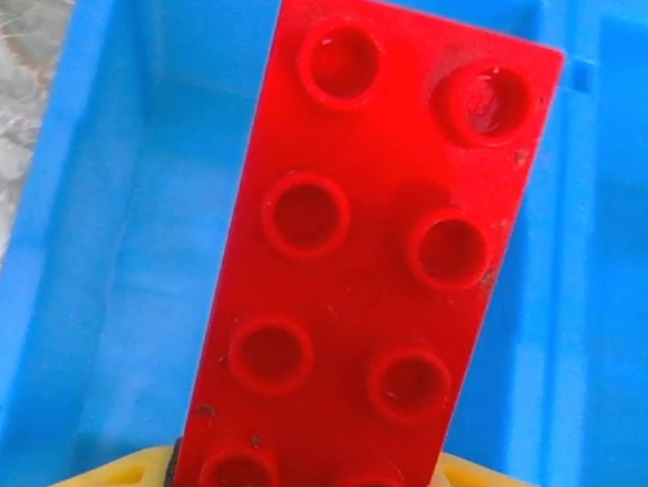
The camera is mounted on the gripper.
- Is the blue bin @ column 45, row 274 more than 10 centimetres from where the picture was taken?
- Yes
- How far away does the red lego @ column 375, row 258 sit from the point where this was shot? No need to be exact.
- ~7 centimetres
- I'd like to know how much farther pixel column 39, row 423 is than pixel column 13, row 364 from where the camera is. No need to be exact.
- ~3 centimetres
